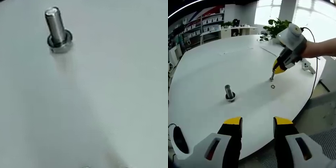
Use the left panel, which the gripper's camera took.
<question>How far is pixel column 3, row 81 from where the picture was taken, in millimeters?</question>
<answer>242 millimeters.</answer>
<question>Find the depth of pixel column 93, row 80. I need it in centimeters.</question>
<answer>21.9 centimeters.</answer>
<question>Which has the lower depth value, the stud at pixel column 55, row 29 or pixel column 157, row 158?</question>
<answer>Pixel column 157, row 158.</answer>
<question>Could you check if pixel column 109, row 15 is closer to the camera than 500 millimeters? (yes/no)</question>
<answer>Yes.</answer>
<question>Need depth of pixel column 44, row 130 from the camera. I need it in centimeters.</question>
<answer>19.6 centimeters.</answer>
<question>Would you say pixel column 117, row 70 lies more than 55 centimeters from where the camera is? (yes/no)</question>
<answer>No.</answer>
